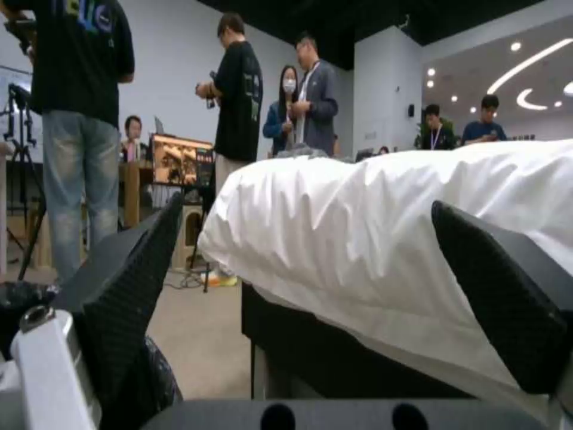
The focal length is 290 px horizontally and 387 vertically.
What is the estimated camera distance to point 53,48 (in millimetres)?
1318

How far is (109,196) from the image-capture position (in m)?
1.533

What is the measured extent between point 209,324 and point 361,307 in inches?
44.35

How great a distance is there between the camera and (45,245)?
2.145 metres

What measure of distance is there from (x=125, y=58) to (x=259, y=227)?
1.451 metres

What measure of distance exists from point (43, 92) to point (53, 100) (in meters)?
0.051

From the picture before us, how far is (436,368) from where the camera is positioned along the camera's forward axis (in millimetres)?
359

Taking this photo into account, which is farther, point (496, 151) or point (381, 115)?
point (381, 115)

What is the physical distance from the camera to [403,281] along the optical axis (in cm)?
36.2

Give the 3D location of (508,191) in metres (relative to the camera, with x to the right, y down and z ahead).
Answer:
(0.226, -0.019, 0.296)

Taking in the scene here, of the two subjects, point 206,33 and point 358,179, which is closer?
point 358,179

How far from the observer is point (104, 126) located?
1.458 meters

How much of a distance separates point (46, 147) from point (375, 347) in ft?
5.317

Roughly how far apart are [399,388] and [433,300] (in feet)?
0.515

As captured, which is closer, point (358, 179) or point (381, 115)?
point (358, 179)

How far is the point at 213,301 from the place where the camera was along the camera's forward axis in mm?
1702

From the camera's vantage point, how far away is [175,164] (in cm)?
232.1

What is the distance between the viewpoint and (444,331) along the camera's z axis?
327mm

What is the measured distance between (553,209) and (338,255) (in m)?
0.249

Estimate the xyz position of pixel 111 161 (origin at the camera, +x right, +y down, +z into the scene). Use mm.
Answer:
(-933, -218, 1521)

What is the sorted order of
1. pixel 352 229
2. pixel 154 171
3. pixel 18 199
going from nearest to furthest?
pixel 352 229 → pixel 154 171 → pixel 18 199

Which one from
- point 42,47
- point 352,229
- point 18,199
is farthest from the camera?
point 18,199

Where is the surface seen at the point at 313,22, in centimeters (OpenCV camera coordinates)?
(46.1, -263.8, 524.5)
